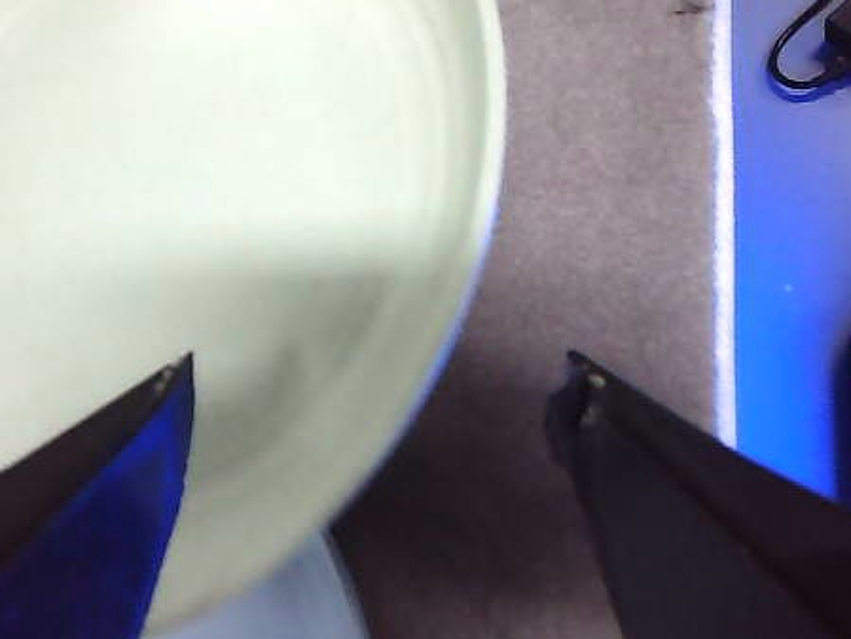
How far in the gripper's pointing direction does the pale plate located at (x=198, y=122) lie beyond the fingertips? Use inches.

3.5 inches.

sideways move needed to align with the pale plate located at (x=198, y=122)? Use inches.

Left 1.7 inches.

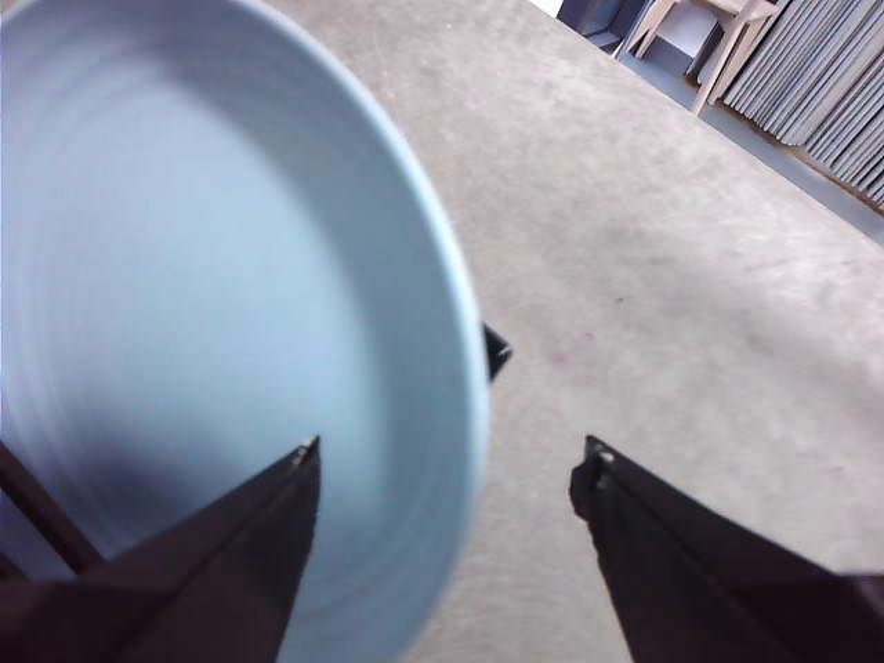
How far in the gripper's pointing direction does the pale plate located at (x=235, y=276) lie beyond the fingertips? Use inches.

3.0 inches.

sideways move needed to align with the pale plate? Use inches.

Left 2.7 inches.

